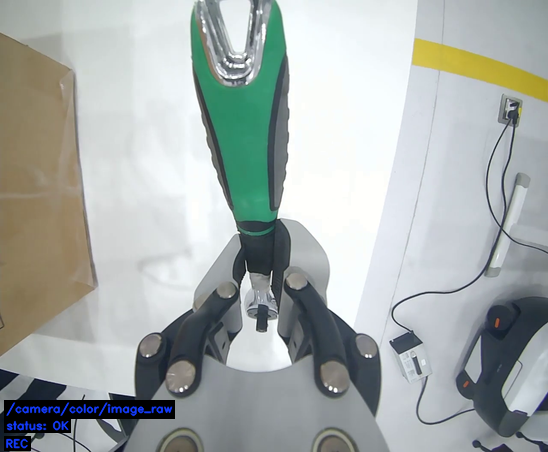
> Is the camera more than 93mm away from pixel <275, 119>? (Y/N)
N
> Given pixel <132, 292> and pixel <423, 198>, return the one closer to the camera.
pixel <132, 292>
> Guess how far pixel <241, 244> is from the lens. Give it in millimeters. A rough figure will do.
approximately 113mm
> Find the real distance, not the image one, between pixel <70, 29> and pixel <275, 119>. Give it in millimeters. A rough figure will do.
approximately 273mm
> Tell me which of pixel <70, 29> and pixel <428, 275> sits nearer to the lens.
pixel <70, 29>
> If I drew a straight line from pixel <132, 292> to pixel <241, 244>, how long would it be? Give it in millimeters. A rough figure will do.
approximately 208mm
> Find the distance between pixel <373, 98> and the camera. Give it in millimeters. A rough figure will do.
approximately 194mm
